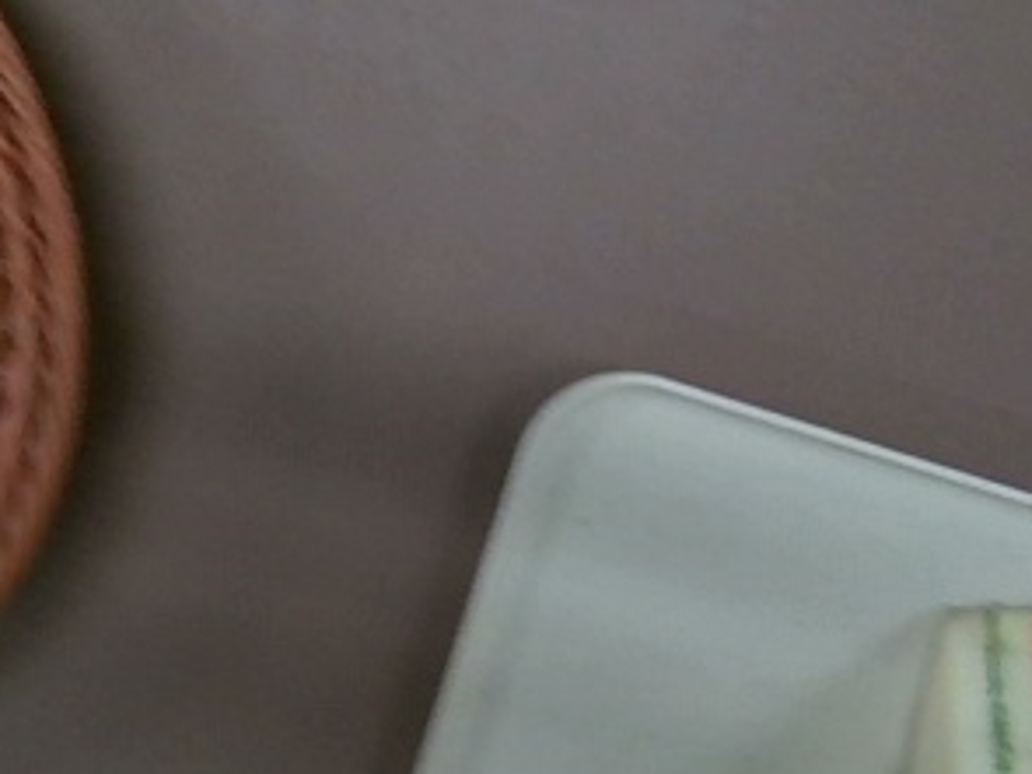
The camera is 41 centimeters above the table.
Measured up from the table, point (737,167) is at 0 centimeters.
